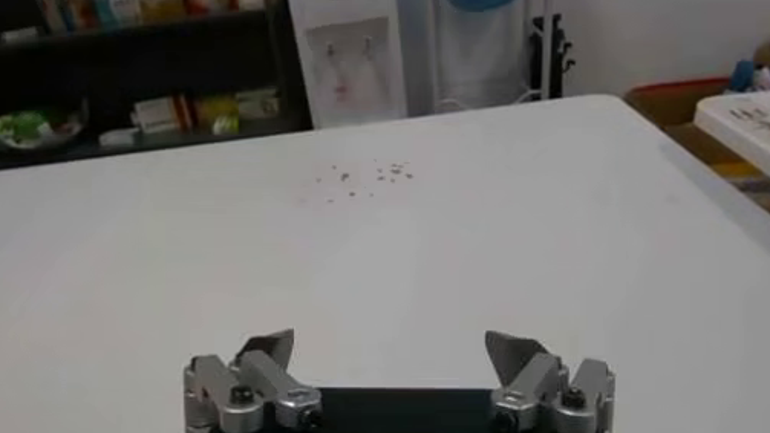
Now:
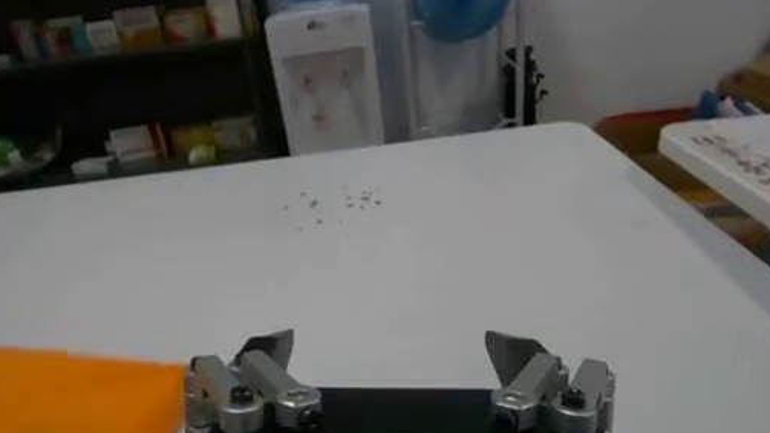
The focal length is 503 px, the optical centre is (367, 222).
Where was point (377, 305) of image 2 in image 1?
[408, 276]
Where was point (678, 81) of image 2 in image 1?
[713, 51]
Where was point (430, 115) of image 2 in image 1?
[454, 86]
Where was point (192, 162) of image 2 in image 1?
[215, 134]
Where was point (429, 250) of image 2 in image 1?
[459, 223]
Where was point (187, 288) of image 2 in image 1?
[223, 258]
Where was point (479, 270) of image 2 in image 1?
[509, 243]
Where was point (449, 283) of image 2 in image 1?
[479, 256]
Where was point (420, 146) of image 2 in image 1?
[448, 119]
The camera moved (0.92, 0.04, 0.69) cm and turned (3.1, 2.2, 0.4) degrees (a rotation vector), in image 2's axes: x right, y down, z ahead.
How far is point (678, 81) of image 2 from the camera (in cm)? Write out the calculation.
In image 1: (713, 51)
Lens distortion: small
Corrected for the turn = (713, 51) rotated by (-3.1, -2.2, -0.4) degrees = (679, 82)
Parallax in x = 679 - 678 = 1 px, too small to triangulate
Depth by eye ≈ 188.0 cm
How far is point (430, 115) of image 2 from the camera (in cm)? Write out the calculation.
In image 1: (454, 86)
Lens distortion: small
Corrected for the turn = (454, 86) rotated by (-3.1, -2.2, -0.4) degrees = (432, 115)
Parallax in x = 432 - 430 = 2 px, too small to triangulate
Depth by eye ≈ 191.6 cm
